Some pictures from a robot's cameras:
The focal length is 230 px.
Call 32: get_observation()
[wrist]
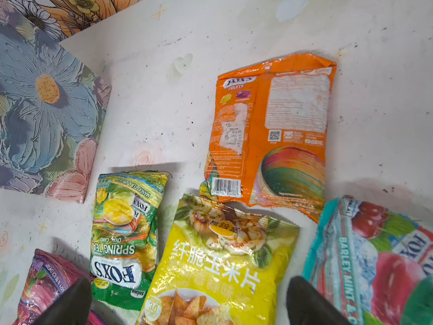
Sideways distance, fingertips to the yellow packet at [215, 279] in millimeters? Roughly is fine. right by 23 mm
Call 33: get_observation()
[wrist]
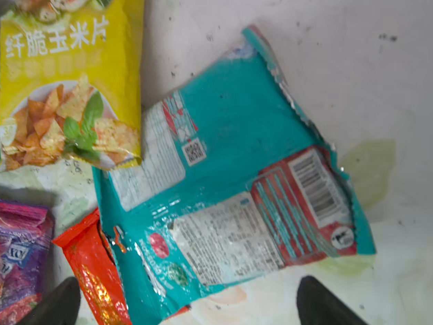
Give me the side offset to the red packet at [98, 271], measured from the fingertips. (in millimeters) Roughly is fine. left by 75 mm
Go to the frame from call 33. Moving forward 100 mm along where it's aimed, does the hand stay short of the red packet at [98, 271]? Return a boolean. false
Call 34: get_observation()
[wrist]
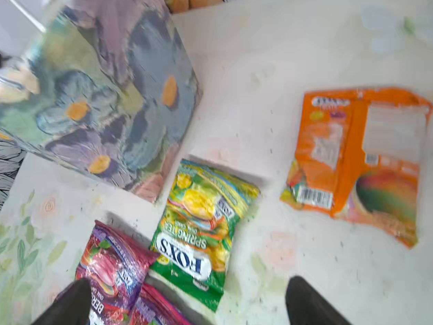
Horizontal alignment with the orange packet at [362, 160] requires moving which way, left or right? right
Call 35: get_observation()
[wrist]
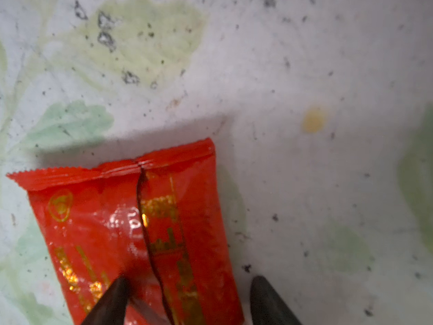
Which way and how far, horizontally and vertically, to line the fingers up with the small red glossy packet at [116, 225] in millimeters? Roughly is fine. left by 26 mm, up by 31 mm
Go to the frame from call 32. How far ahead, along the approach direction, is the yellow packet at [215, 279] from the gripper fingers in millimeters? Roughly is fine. about 85 mm
